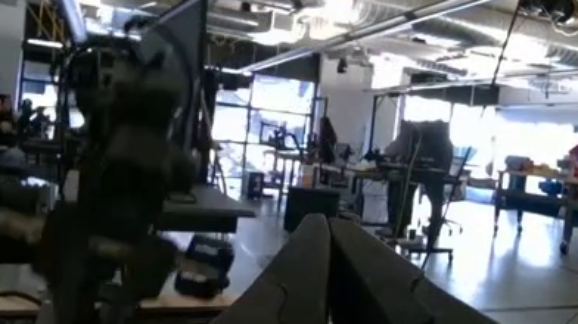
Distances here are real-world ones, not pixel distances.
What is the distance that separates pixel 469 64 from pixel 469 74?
121mm

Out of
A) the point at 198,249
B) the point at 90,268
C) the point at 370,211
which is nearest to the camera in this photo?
the point at 90,268

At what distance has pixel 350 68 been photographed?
18.501 ft

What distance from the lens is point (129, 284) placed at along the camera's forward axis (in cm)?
34.1

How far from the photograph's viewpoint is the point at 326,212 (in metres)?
5.313

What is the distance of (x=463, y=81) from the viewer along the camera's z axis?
17.906ft

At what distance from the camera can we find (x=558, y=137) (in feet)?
17.518

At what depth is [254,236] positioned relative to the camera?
16.144 ft

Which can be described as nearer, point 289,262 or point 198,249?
point 289,262

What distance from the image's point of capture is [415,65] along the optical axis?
5.581m

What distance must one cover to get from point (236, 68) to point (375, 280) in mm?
5730

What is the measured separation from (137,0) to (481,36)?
377.4 centimetres

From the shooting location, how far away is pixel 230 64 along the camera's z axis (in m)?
5.653

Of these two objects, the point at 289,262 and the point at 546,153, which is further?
the point at 546,153

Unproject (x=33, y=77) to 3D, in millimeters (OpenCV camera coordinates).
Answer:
(-2841, -941, 5219)

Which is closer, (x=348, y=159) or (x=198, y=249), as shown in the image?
(x=198, y=249)

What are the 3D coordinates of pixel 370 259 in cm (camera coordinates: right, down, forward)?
(1.4, 1.7, 8.1)

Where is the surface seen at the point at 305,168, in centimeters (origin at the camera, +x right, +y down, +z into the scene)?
(19.8, 7.6, 563.3)

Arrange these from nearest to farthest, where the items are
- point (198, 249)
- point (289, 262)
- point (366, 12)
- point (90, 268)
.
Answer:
point (289, 262) < point (90, 268) < point (198, 249) < point (366, 12)

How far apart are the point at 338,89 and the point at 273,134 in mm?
941

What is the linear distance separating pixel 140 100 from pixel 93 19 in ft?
18.036

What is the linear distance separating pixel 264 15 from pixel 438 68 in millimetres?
2135

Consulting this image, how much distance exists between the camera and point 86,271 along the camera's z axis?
331mm
